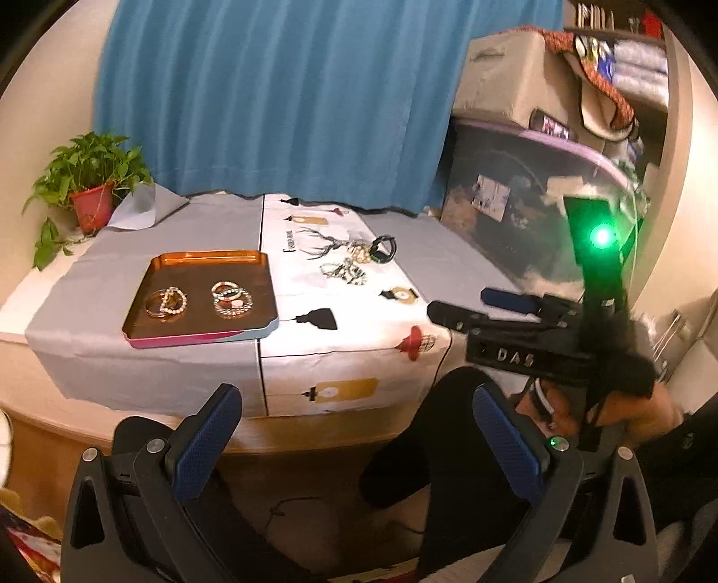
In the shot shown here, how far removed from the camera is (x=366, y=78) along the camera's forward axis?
2.125 feet

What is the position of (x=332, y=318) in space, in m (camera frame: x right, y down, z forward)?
(-0.039, 0.023, 0.446)

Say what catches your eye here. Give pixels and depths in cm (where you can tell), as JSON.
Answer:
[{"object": "orange tray", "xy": [206, 257], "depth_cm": 51.0}, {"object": "dark green bangle", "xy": [383, 247]}, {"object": "potted plant", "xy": [92, 197]}]

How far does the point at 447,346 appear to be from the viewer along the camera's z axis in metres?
0.47

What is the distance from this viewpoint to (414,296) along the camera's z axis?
55.3 cm

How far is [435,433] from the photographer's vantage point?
1.324ft

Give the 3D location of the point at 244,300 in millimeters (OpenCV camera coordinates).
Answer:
(-187, -7, 434)

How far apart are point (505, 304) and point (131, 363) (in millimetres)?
504

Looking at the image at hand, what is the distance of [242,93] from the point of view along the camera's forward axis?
62.6 centimetres

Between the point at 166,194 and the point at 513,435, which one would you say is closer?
the point at 513,435

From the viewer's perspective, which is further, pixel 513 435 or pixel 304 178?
pixel 304 178

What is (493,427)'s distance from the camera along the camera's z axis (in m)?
0.09

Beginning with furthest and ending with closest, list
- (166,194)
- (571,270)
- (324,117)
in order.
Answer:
1. (324,117)
2. (166,194)
3. (571,270)

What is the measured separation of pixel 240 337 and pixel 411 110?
874mm

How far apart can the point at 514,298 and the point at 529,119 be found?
63.7cm

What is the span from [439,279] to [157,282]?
610 millimetres

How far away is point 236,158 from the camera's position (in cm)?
75.8

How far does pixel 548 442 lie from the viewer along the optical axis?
63mm
